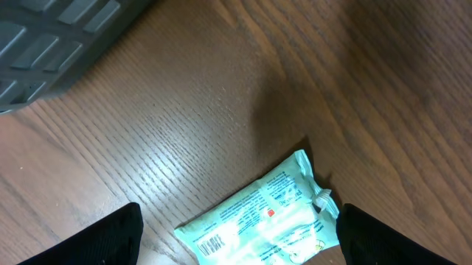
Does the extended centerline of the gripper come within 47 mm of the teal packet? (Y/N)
N

